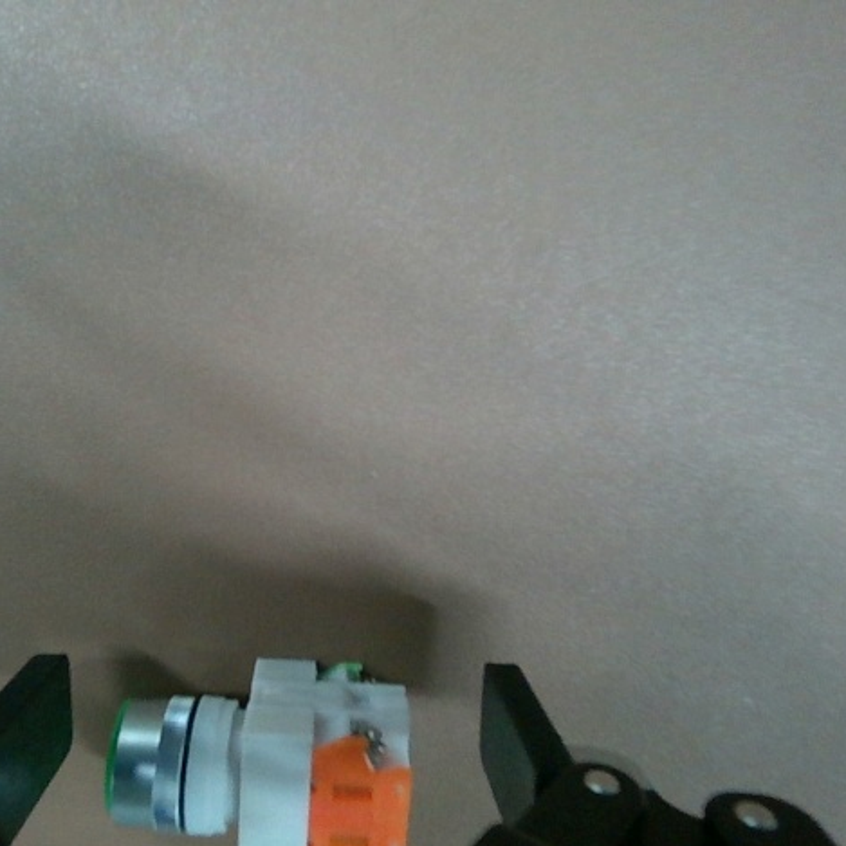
In the left-right direction, the white-grey button near 280,769 is displaced from the claw by 0.1in to the right.
